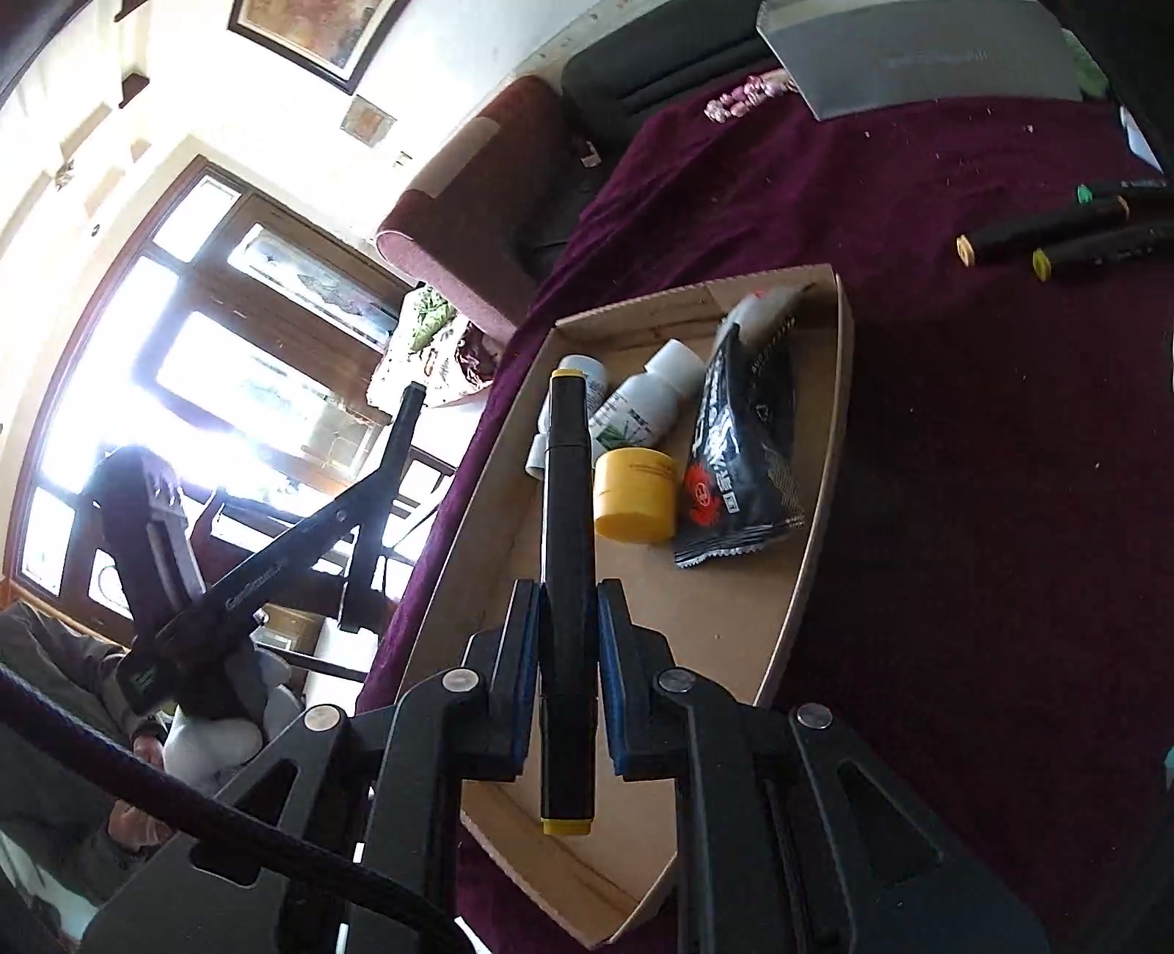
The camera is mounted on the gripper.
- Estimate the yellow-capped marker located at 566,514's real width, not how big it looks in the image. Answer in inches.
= 0.5
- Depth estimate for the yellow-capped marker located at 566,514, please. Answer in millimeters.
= 118
